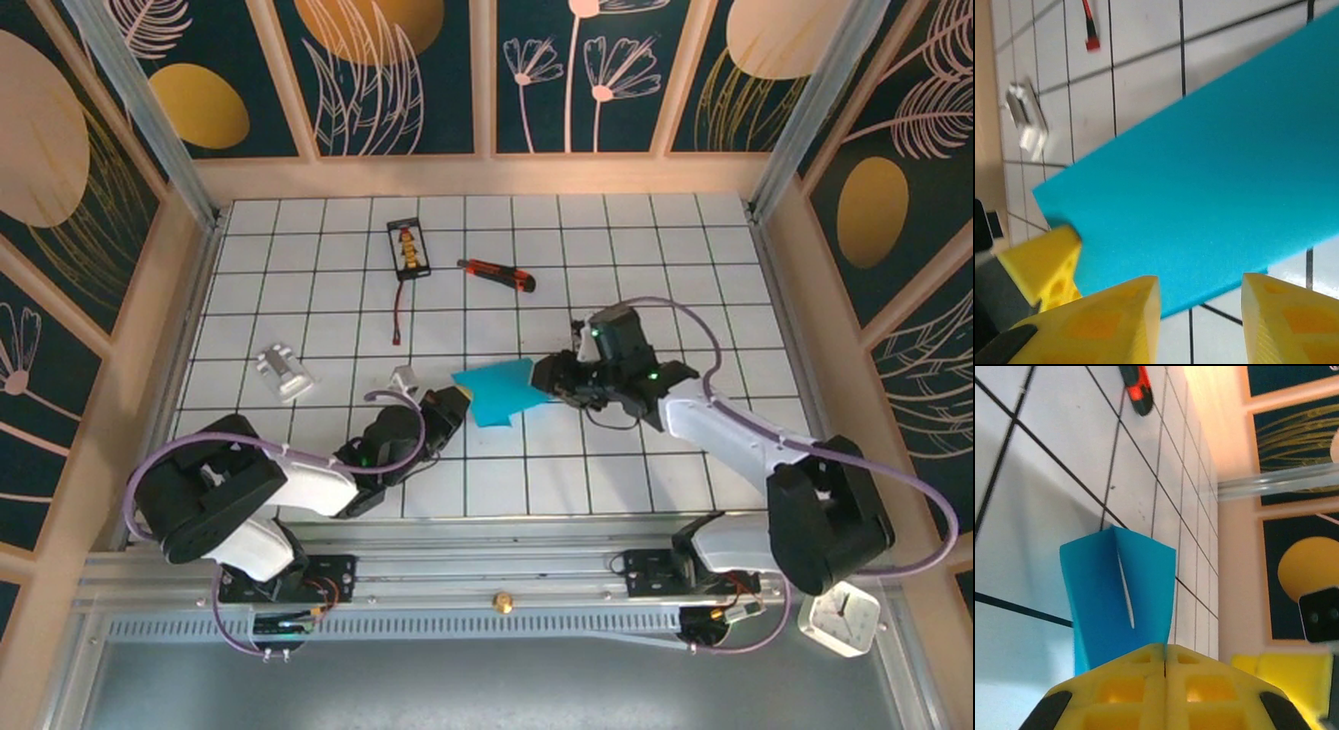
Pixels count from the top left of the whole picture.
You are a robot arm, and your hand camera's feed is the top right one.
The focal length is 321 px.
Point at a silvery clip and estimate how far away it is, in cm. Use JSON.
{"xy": [1026, 117], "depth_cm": 45.2}
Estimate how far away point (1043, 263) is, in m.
0.17
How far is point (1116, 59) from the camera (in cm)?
30.2
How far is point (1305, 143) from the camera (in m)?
0.14
